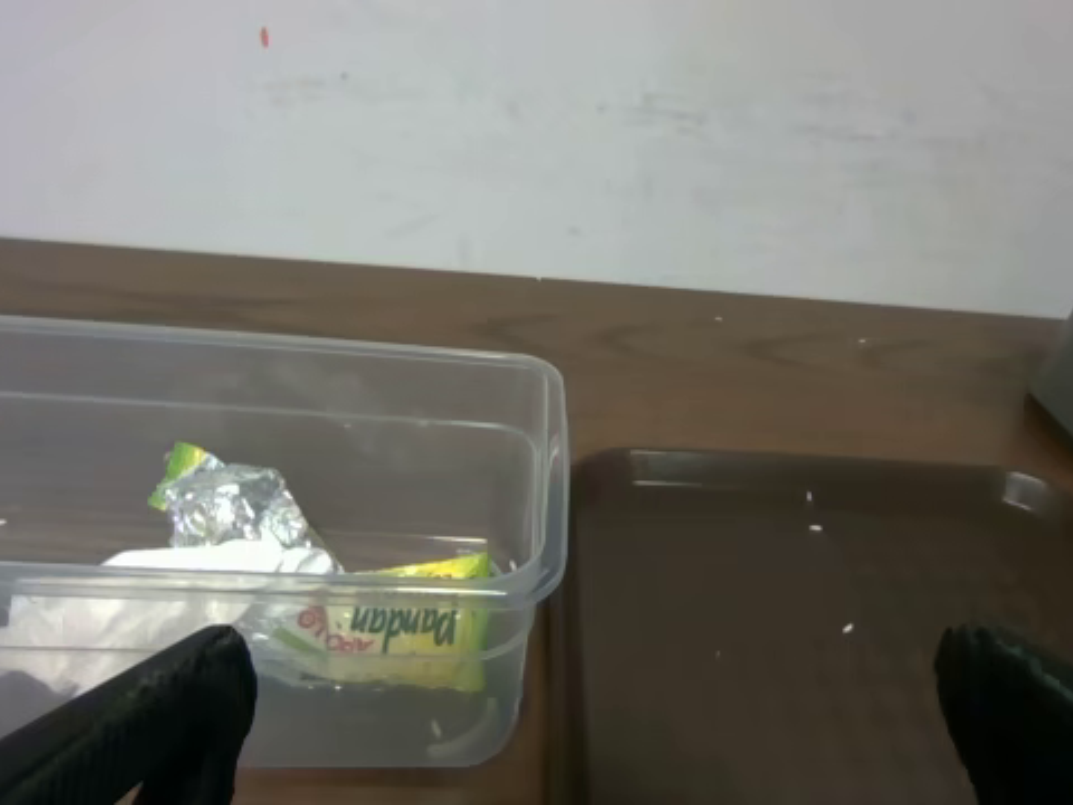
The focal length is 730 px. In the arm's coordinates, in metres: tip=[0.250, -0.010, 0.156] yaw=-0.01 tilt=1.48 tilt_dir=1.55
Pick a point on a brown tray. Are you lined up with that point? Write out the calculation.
Brown tray: pixel (776, 573)
Where the gripper would land, going straight down: below the image
Offset right in the image ≈ 0.103 m
Offset up in the image ≈ 0.187 m
Image right, in the arm's axes = (cos(yaw), sin(yaw)) = (cos(-0.01), sin(-0.01)) = (1.000, -0.010)
Image up, in the arm's axes = (-sin(yaw), cos(yaw)) = (0.010, 1.000)
Move = offset right * image right + offset up * image up = 0.103 * (1.000, -0.010) + 0.187 * (0.010, 1.000) = (0.105, 0.186) m
Target = tip + move = (0.250, -0.010) + (0.105, 0.186) = (0.355, 0.176) m
Length of the move = sqrt(0.105^2 + 0.186^2) = 0.214 m
Lined up (within 0.02 m)? 0.214 >= 0.02, so no
